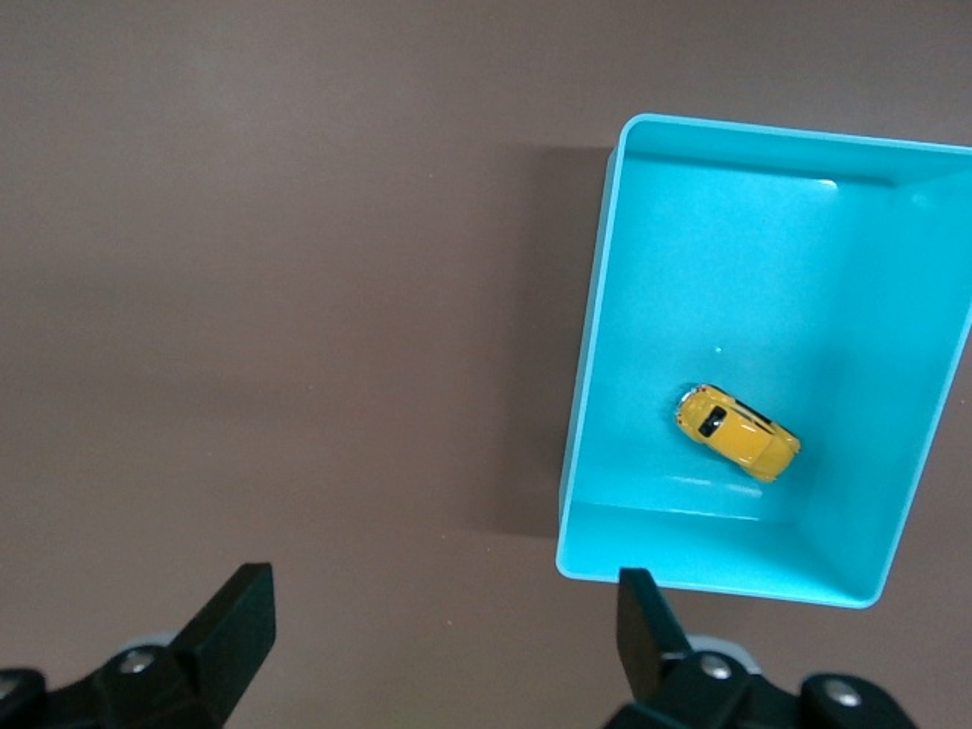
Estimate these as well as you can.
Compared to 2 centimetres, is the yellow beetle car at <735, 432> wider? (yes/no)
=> Yes.
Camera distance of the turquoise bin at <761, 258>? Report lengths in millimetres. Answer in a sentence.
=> The camera is separated from the turquoise bin at <761, 258> by 467 millimetres.
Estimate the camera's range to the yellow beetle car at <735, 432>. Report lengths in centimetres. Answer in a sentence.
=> In this image, the depth of the yellow beetle car at <735, 432> is roughly 47.1 centimetres.
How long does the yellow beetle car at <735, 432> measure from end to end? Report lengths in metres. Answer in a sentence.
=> The longest measurement of the yellow beetle car at <735, 432> is around 0.101 metres.
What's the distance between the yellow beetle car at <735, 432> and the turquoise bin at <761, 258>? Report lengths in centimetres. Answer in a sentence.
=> The turquoise bin at <761, 258> lies at a distance from the yellow beetle car at <735, 432> of about 14.0 centimetres.
